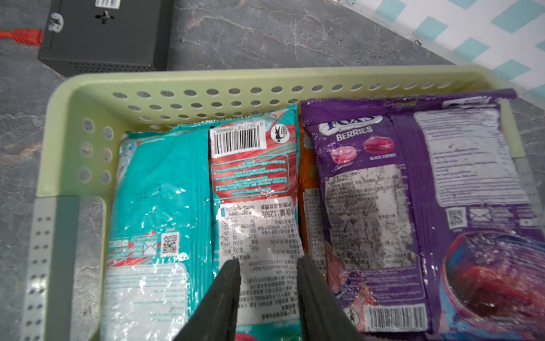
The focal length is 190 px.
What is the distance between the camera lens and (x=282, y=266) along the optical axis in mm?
110

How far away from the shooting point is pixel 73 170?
0.109m

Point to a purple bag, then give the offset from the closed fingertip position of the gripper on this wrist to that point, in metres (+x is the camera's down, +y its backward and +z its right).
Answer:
(413, 177), offset (-0.043, -0.028, 0.093)

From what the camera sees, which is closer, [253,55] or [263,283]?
[263,283]

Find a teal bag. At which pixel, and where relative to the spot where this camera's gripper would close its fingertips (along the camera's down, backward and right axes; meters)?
[158,183], offset (-0.040, -0.025, -0.070)

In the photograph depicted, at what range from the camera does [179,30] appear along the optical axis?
215 mm

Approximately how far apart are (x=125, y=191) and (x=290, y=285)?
0.118 m

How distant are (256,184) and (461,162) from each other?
0.131 metres

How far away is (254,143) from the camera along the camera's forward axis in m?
0.125

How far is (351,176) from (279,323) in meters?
0.092

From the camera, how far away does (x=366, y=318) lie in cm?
12.1

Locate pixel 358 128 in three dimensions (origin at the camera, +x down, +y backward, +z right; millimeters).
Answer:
(-24, -137, 65)

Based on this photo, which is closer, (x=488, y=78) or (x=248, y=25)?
(x=488, y=78)

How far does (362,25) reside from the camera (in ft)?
0.787

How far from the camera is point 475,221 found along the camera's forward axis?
116mm

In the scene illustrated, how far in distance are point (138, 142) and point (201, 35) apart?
0.491 ft

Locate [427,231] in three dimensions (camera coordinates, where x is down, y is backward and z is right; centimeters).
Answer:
(3.8, -11.9, 9.9)

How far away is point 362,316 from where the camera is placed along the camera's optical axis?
4.79 inches

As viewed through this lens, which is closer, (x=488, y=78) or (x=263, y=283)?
(x=263, y=283)
